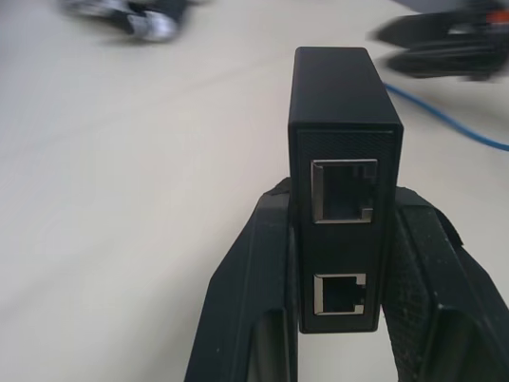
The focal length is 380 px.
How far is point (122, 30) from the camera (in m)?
0.329
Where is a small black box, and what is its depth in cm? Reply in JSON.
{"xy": [343, 170], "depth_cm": 7.1}
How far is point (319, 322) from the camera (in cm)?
8.6
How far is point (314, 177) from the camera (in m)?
0.072
